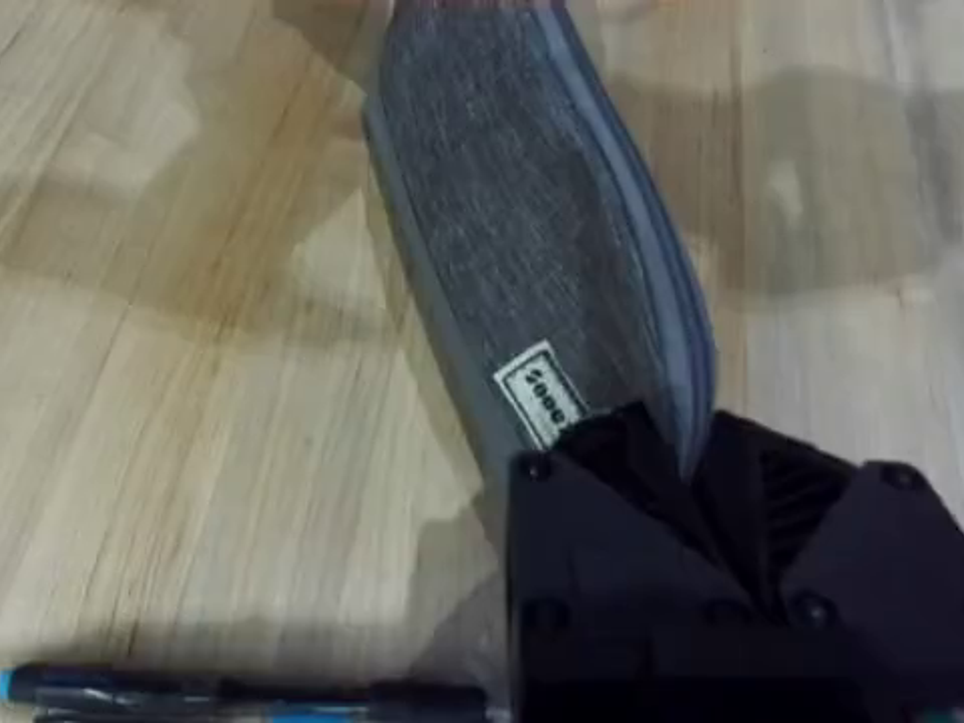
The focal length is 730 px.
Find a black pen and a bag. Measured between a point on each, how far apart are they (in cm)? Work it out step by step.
Black pen: at (237, 691), depth: about 20.1 cm
Bag: at (539, 262), depth: about 21.7 cm
Difference in the image plane: about 14.7 cm
Depth difference = 21.7 - 20.1 = 1.6 cm
Distance = sqrt(difference in the image plane^2 + depth difference^2) = sqrt(14.7^2 + 1.6^2) = 14.8 cm
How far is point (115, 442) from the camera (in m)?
0.230
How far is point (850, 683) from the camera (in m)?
0.086
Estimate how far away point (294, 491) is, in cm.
23.5
